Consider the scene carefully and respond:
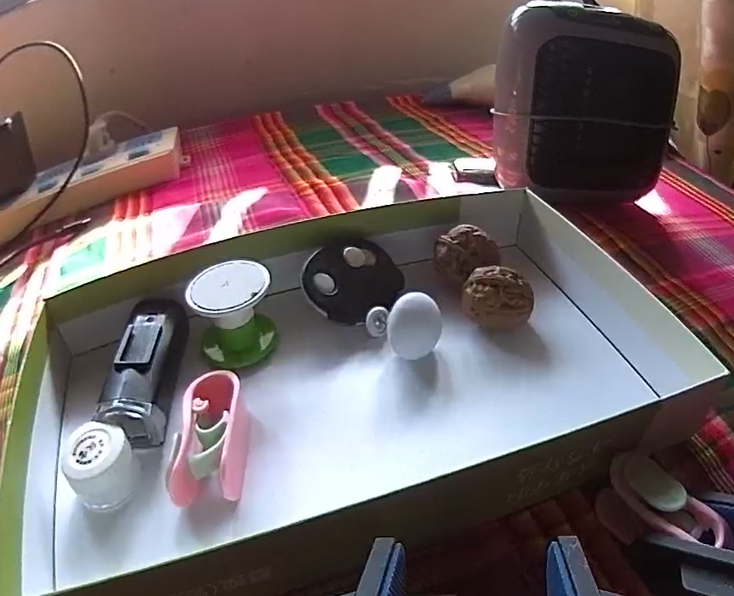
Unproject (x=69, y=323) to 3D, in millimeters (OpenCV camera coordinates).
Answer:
(-139, 4, 216)

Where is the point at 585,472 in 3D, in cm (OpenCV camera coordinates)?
(6.8, 5.3, 14.7)

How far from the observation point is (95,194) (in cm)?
37.0

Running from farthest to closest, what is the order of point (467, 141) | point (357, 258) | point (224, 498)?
point (467, 141) → point (357, 258) → point (224, 498)

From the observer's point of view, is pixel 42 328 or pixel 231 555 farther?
pixel 42 328

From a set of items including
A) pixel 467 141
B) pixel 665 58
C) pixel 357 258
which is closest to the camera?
pixel 357 258

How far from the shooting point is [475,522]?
14.1cm

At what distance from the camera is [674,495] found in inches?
4.96

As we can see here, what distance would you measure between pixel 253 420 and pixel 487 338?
0.100 m

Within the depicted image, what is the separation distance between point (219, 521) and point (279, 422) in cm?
4.4

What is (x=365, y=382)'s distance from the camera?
7.82 inches

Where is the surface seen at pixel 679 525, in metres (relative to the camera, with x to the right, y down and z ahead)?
(0.089, 0.063, 0.120)

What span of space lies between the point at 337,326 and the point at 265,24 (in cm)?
42.4

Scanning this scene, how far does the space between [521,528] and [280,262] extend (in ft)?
0.508

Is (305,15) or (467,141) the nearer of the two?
(467,141)

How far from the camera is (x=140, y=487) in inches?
6.45

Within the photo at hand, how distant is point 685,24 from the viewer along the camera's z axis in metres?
0.433

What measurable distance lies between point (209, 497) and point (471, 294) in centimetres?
12.6

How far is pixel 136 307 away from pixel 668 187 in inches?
14.98

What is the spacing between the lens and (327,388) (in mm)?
197

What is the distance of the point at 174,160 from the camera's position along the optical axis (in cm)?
38.5

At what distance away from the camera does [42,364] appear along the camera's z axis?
188mm

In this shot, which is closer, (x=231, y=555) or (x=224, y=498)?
(x=231, y=555)
